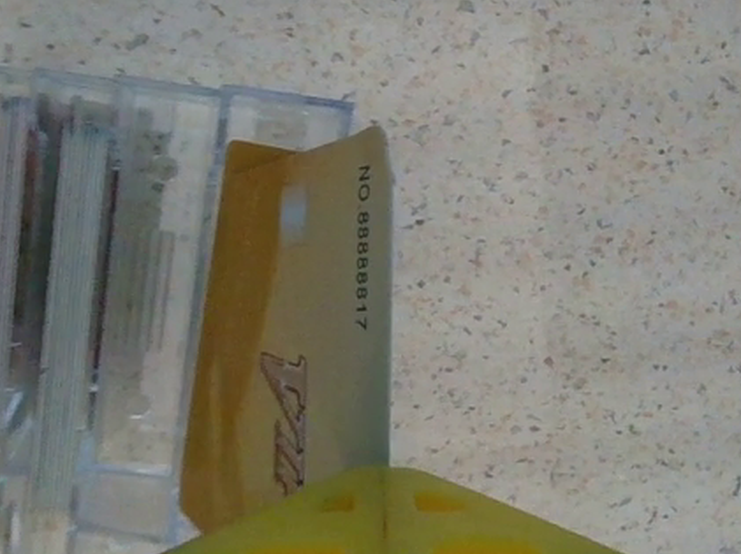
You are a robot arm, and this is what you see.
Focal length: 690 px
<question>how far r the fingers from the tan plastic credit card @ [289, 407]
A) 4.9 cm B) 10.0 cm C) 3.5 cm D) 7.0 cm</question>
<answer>C) 3.5 cm</answer>
